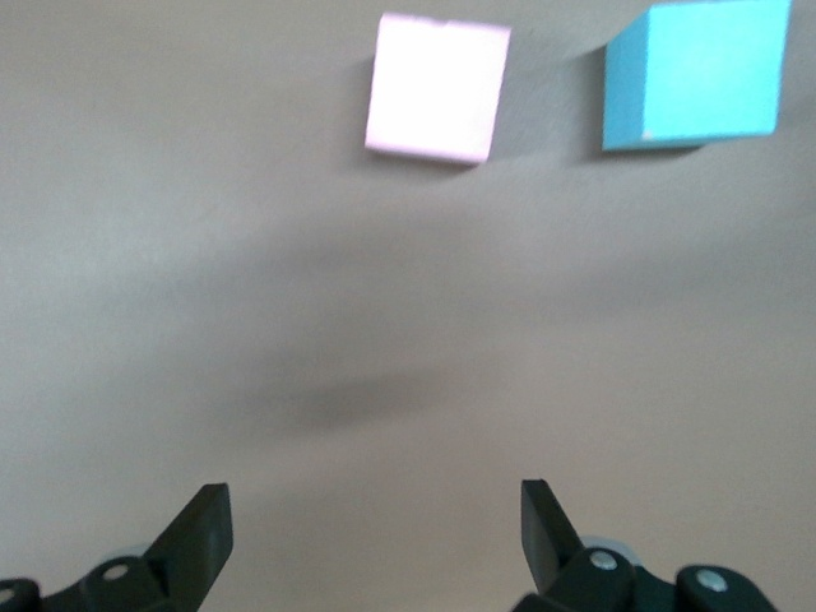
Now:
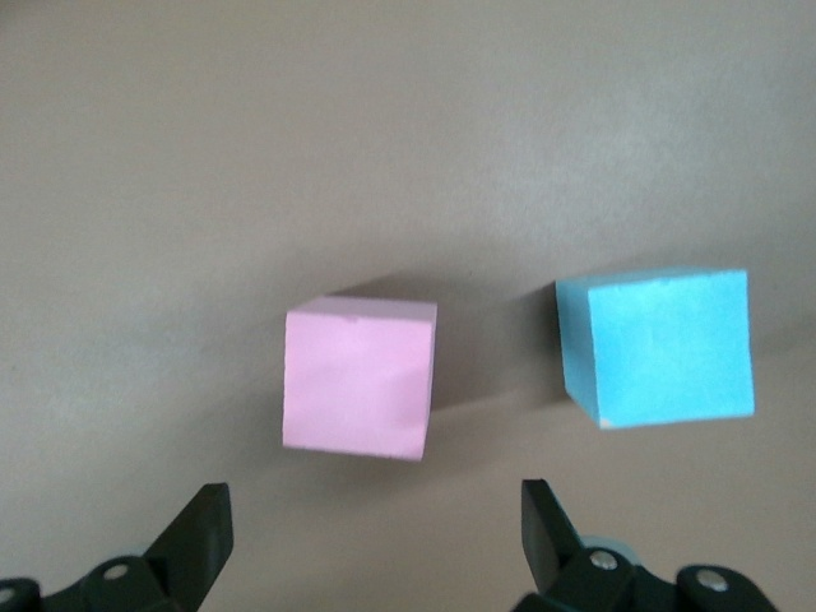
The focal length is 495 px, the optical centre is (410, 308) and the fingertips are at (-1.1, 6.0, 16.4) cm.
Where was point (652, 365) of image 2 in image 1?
[694, 81]
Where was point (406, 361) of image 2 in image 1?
[483, 65]
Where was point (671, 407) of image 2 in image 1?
[705, 122]
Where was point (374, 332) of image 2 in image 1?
[459, 36]
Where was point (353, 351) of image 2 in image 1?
[439, 53]
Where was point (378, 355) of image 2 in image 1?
[460, 59]
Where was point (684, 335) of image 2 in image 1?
[726, 55]
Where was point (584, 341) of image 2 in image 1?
[636, 64]
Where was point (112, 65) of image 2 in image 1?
out of view
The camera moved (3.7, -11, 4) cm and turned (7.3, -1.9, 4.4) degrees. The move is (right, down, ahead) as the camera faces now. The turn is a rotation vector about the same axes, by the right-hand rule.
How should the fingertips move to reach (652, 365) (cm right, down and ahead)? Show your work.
Same point in image 1: (694, 81)
Lens distortion: small
Corrected for the turn = (694, 81) rotated by (-7.3, 1.9, -4.4) degrees = (686, 129)
Shift in y = 129 - 365 = -236 px
Pixels from centre = 129 - 308 = -179 px
Depth = (focal length * move down - pixels from centre * move ahead) / shift = (495 * (-11) - (-179) * 4) / (-236) = (-5445 - (-716)) / (-236) = -4729 / (-236) = 20.0 cm
Right of the camera = (x - centre x) * depth / focal length = (652 - 410) * 20.0 / 495 = 9.8 cm
Down from the camera = (y - centre y) * depth / focal length = (365 - 308) * 20.0 / 495 = 2.3 cm
Offset = (right, down, depth) - fingertips = (9.8, 2.3, 20.0) - (-1.1, 6.0, 16.4) = (10.9, -3.7, 3.6) cm
Would closing now pinch that exact spot? no
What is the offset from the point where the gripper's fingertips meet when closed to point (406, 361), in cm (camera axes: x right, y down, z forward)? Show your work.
Same point in image 1: (483, 65)
Lens distortion: small
Corrected for the turn = (483, 65) rotated by (-7.3, 1.9, -4.4) degrees = (480, 133)
Shift in y = 133 - 361 = -228 px
Pixels from centre = 133 - 308 = -175 px
Depth = (focal length * move down - pixels from centre * move ahead) / shift = (495 * (-11) - (-175) * 4) / (-228) = (-5445 - (-700)) / (-228) = -4745 / (-228) = 20.8 cm
Right of the camera = (x - centre x) * depth / focal length = (406 - 410) * 20.8 / 495 = -0.2 cm
Down from the camera = (y - centre y) * depth / focal length = (361 - 308) * 20.8 / 495 = 2.2 cm
Offset = (right, down, depth) - fingertips = (-0.2, 2.2, 20.8) - (-1.1, 6.0, 16.4) = (0.9, -3.8, 4.4) cm
Would closing now pinch that exact spot? no
